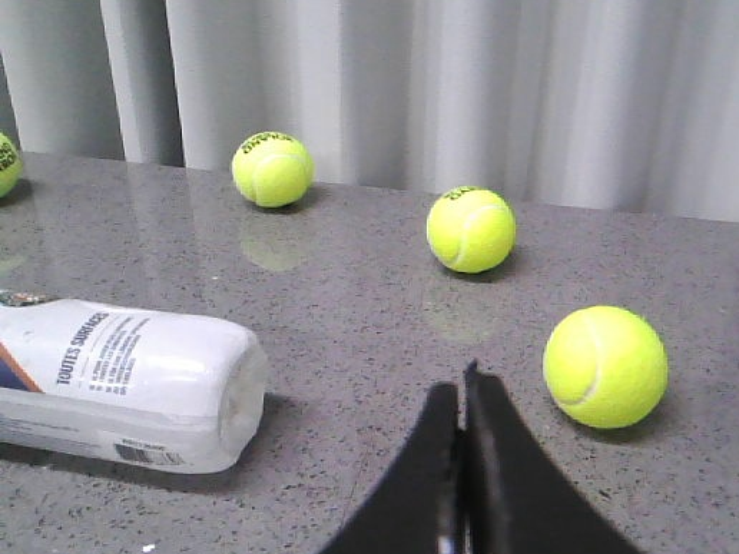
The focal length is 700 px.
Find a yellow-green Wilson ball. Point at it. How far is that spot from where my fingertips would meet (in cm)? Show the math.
Where the fingertips would meet: pixel (471, 431), depth ≈ 11.7 cm
Yellow-green Wilson ball: pixel (606, 362), depth ≈ 36.5 cm
Forward = object depth − fingertip depth = 36.5 − 11.7 = 24.8 cm
Right of the fingertips ≈ 7.6 cm
Down from the fingertips ≈ 3.3 cm
Total distance = √(forward² + right² + down²) = √(24.8² + 7.6² + 3.3²) = 26.1 cm
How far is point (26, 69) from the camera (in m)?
0.691
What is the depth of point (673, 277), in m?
0.563
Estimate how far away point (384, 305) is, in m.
0.500
